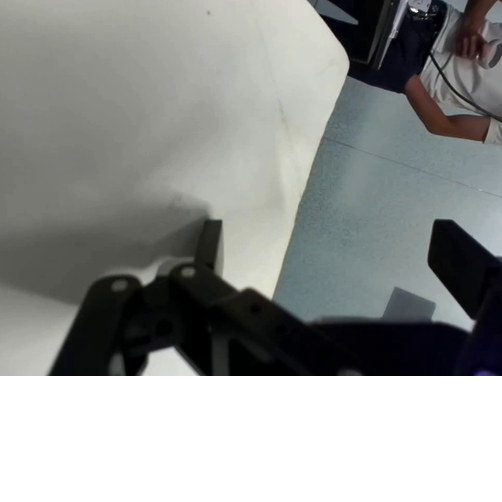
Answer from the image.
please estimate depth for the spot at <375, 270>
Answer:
1.82 m
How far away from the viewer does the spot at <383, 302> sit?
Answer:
1.84 m
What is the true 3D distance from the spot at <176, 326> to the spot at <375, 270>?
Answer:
1.85 m
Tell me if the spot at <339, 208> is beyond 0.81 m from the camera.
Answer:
yes
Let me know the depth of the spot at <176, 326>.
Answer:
0.12 m
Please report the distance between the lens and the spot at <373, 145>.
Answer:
1.73 m
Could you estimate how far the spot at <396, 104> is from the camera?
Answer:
1.66 m
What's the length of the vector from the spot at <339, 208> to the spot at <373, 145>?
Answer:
0.34 m
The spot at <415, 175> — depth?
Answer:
1.68 m
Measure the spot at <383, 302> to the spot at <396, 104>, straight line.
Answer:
0.93 m
